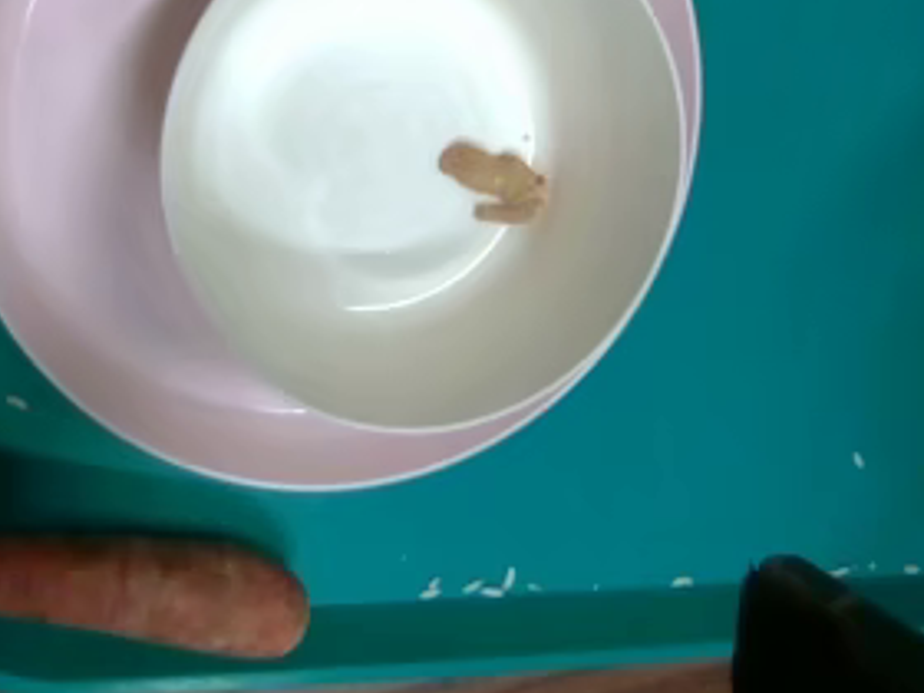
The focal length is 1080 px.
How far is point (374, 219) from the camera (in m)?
0.28
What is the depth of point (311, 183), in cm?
27.1
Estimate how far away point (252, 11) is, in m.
0.26
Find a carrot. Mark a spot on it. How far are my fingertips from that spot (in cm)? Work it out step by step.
Where the fingertips would meet: at (328, 597), depth ≈ 9.5 cm
Carrot: at (193, 595), depth ≈ 25.8 cm
Ahead = object depth − fingertip depth = 25.8 − 9.5 = 16.3 cm
Right of the fingertips ≈ -3.4 cm
Down from the fingertips ≈ 5.7 cm
Distance = √(ahead² + right² + down²) = √(16.3² + (-3.4)² + 5.7²) = 17.6 cm
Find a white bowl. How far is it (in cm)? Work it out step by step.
Pixel: (427, 21)
Opposite edges: (207, 10), (638, 297)
Size in the image = √((638 − 207)² + (297 − 10)²) = 518 px
Actual size ≈ 12.1 cm
Distance = focal length × actual size ÷ size in the image = 1080 × 12.1 ÷ 518 = 25.2 cm
